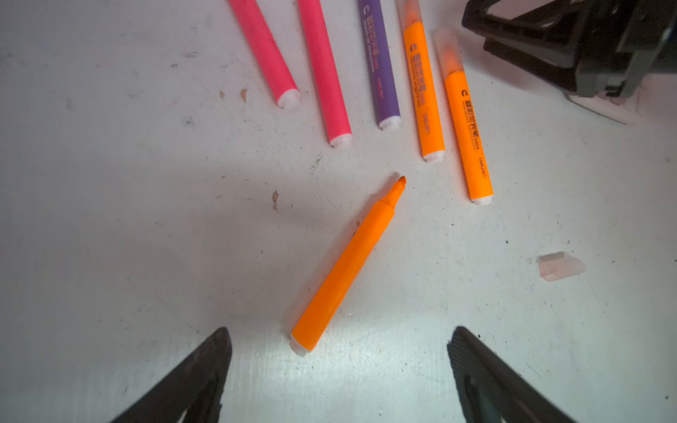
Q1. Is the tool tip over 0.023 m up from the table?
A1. yep

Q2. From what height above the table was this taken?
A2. 0.150 m

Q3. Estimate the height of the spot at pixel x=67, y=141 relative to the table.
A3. 0.000 m

